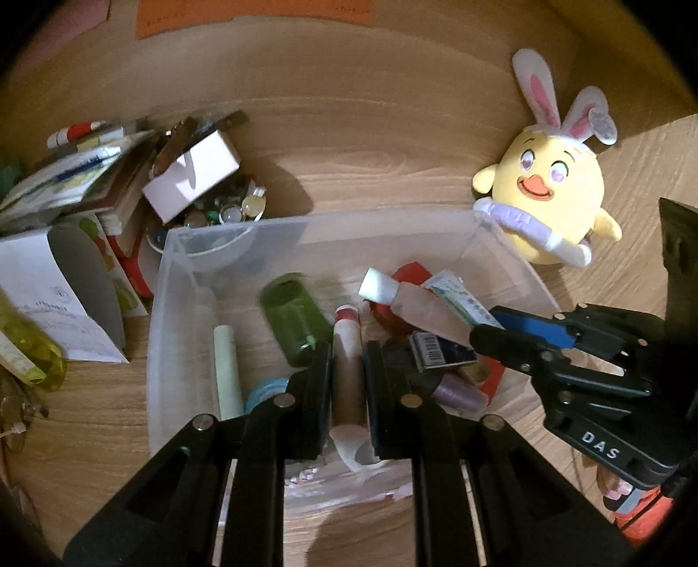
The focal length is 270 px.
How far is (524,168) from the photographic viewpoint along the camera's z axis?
0.244 meters

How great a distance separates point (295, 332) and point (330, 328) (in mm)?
21

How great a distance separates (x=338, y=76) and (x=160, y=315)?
0.235m

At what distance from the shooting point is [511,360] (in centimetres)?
11.4

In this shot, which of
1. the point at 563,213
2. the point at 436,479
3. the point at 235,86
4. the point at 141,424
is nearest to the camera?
the point at 436,479

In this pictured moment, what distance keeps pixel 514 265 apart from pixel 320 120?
219mm

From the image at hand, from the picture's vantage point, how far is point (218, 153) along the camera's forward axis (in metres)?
0.155

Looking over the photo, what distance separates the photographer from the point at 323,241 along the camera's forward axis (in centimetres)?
18.9

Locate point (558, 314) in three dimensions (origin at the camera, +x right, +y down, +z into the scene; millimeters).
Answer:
(129, 19, 127)

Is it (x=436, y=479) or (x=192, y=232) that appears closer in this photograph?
(x=436, y=479)

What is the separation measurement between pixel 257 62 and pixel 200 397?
0.832 feet

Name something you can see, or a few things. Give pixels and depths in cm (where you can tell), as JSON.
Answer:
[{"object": "red band", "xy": [347, 314]}, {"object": "yellow plush chick", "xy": [550, 196], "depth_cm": 22.2}, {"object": "clear plastic bin", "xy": [175, 279]}, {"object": "bare desk", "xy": [371, 144], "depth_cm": 25.9}]

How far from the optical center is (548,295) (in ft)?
0.535

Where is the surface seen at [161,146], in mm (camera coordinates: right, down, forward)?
(-161, -117, 167)

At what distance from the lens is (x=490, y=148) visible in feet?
0.980

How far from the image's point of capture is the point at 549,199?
0.732ft

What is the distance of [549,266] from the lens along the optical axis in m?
0.313

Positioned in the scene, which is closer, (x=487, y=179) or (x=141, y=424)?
(x=141, y=424)
